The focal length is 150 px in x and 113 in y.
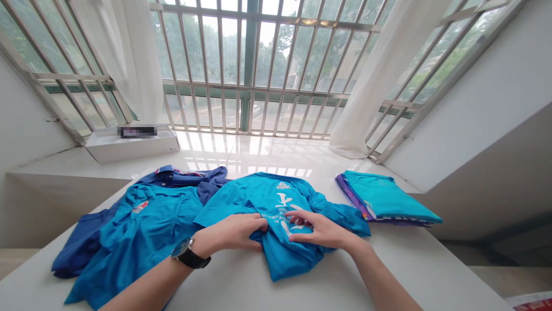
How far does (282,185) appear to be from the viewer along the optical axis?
1.792ft

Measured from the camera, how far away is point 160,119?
959 millimetres

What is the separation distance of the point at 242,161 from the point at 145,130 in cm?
81.5

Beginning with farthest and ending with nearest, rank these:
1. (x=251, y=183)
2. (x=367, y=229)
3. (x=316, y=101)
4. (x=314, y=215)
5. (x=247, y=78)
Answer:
(x=316, y=101) → (x=247, y=78) → (x=251, y=183) → (x=367, y=229) → (x=314, y=215)

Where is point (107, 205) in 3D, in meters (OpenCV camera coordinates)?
(-0.469, 0.184, 0.362)

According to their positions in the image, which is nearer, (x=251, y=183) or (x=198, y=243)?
(x=198, y=243)

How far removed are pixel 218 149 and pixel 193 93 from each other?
23.37 inches

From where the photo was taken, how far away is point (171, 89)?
37.51 inches

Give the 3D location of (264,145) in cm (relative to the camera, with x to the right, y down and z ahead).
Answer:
(-10.5, -11.7, 126.7)

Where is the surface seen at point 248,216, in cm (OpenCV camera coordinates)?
(-6.5, 18.2, 33.0)

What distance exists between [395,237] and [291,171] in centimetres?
112.9

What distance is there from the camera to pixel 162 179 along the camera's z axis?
1.472ft

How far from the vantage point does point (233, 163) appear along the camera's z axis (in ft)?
4.715

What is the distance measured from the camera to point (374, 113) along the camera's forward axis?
0.956 m

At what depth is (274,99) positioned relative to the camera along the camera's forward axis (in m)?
1.009

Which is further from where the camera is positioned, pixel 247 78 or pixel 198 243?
pixel 247 78

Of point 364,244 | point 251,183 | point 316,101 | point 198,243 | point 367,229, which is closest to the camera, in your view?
point 198,243

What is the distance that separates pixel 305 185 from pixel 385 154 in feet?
2.287

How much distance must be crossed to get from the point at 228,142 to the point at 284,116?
52.9cm

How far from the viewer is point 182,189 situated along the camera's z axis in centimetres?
42.0

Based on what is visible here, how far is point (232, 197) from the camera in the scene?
1.426 ft

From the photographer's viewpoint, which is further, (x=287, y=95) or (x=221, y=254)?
(x=287, y=95)

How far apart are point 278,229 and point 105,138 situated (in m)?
1.008
